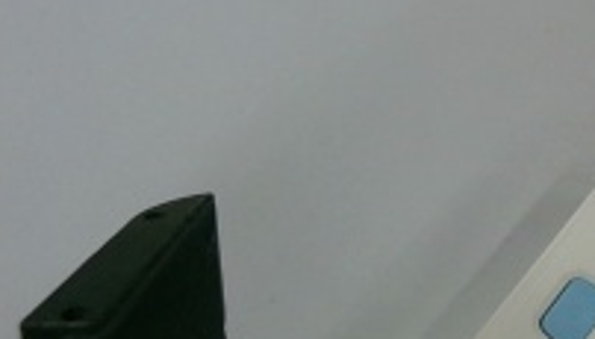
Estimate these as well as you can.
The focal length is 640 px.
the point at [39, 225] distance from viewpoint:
9 inches.
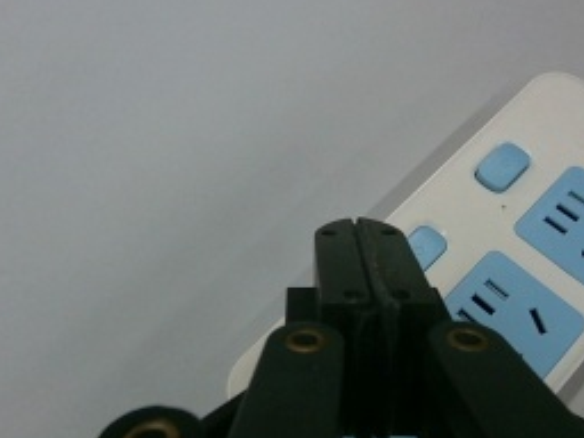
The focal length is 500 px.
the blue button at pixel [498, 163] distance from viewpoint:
7 inches.
